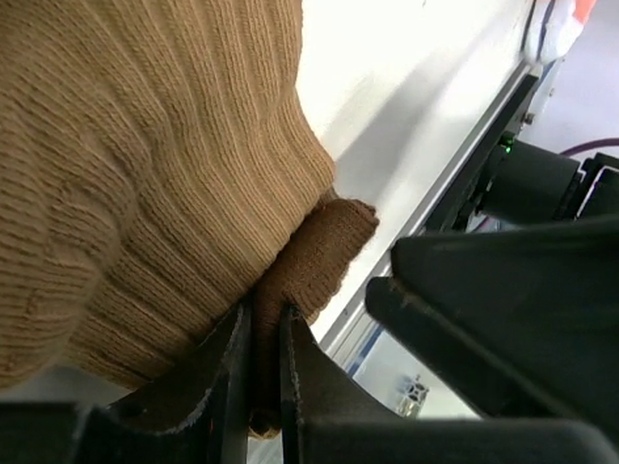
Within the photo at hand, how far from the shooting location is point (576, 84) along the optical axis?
62.9 centimetres

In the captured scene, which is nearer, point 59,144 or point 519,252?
point 59,144

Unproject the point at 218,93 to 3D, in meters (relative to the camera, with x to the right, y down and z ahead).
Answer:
(-0.018, -0.027, 0.101)

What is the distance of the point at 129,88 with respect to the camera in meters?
0.08

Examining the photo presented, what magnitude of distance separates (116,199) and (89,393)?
0.168 ft

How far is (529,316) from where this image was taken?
0.433ft

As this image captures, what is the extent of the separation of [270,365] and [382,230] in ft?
0.47

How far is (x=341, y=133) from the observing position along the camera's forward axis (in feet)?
0.55

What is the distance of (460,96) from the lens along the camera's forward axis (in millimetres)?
288

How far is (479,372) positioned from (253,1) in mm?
135

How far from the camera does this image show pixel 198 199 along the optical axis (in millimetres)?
109

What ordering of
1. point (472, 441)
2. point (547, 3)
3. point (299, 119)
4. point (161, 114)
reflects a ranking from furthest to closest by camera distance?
point (547, 3) → point (299, 119) → point (161, 114) → point (472, 441)

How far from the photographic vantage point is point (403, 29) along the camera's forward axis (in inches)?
6.95

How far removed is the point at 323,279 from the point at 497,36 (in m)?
0.23

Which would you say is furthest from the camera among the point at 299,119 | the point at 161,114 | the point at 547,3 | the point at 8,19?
the point at 547,3

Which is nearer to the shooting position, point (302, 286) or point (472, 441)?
point (472, 441)

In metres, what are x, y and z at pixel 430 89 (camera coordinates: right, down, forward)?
(0.054, -0.063, 0.233)

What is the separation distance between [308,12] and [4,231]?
0.08 metres

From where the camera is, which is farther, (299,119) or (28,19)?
(299,119)

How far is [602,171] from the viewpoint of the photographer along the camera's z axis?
35.6 centimetres

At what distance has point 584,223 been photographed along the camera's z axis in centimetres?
13.7

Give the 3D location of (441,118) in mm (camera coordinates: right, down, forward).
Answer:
(68, -58, 271)

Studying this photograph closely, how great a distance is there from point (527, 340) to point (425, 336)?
1.95 inches
